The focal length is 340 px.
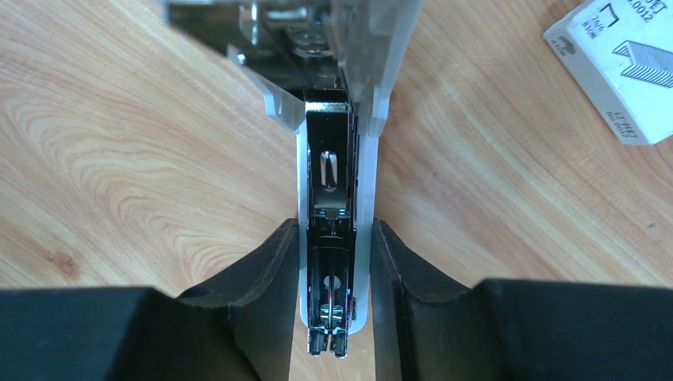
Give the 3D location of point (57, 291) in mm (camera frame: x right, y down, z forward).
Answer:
(-28, 11, 34)

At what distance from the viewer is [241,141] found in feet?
0.483

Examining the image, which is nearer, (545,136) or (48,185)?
(545,136)

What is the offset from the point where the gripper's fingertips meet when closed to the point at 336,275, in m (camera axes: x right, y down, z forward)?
(0.007, 0.018, -0.010)

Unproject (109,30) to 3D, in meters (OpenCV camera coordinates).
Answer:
(-0.093, -0.066, 0.140)

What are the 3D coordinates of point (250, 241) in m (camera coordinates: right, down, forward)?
(-0.039, 0.025, 0.159)

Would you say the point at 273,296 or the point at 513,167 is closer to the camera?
the point at 273,296

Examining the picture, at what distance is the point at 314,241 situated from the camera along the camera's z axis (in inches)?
5.35

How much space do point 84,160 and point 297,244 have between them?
0.107 metres

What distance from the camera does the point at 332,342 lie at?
147 mm

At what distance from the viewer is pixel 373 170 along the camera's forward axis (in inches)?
5.10

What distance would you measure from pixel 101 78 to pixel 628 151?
0.726 ft

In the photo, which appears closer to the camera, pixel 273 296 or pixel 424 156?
pixel 273 296

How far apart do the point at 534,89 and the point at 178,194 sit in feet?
0.516

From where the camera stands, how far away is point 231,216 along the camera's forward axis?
156 millimetres

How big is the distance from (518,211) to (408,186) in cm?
4.9

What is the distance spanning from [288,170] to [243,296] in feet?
0.276

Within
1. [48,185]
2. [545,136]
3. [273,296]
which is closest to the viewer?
[273,296]

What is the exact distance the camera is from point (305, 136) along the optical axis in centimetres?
12.2

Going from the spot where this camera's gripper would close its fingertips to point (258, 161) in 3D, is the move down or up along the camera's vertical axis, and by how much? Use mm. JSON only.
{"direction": "up", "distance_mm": 30}

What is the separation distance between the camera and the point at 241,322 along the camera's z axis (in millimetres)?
63

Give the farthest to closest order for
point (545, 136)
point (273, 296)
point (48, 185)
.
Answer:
point (48, 185) → point (545, 136) → point (273, 296)

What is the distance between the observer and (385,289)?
0.092m

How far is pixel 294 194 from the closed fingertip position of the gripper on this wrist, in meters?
0.019

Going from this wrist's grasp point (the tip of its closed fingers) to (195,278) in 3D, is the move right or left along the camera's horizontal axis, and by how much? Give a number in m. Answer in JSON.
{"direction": "left", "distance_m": 0.061}

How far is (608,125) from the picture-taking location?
0.134 meters

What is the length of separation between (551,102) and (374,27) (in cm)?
10.5
